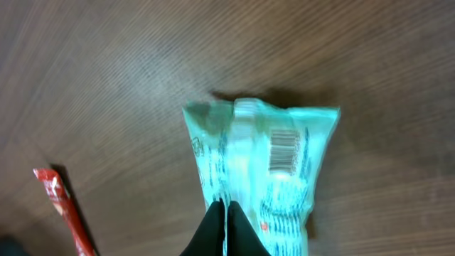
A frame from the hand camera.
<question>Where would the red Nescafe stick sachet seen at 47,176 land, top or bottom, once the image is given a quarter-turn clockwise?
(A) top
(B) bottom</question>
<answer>A</answer>
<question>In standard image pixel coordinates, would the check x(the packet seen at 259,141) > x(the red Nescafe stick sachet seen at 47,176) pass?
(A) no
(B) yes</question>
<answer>B</answer>
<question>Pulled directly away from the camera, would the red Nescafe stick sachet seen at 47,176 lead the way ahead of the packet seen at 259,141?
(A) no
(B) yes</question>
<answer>B</answer>
